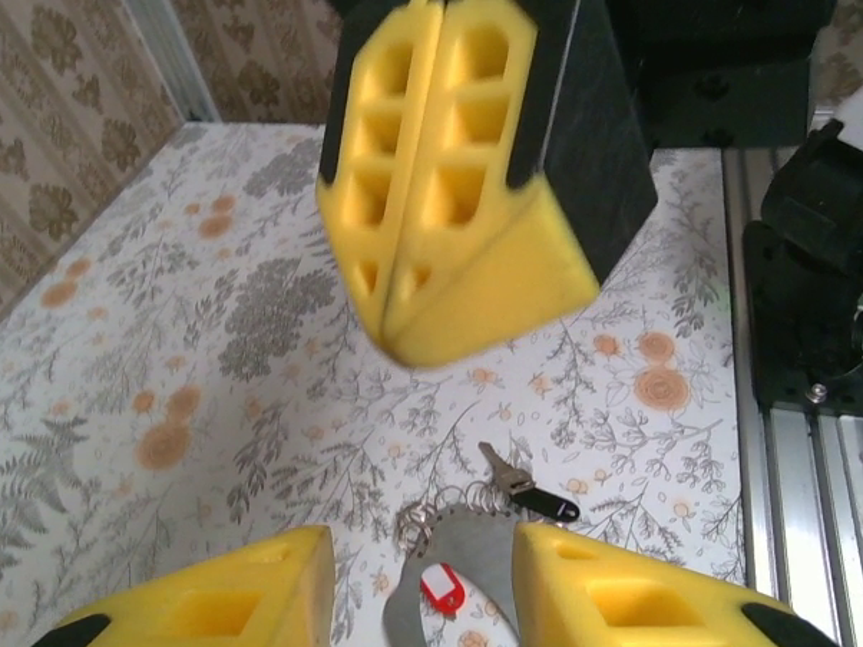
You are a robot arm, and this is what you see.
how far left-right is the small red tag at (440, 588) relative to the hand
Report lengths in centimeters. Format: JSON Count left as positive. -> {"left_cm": -1.6}
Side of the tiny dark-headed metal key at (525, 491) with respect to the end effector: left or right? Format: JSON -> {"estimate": "right"}
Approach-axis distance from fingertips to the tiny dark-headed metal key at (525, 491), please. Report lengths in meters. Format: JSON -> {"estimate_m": 0.232}
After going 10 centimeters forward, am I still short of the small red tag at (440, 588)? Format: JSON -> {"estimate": true}
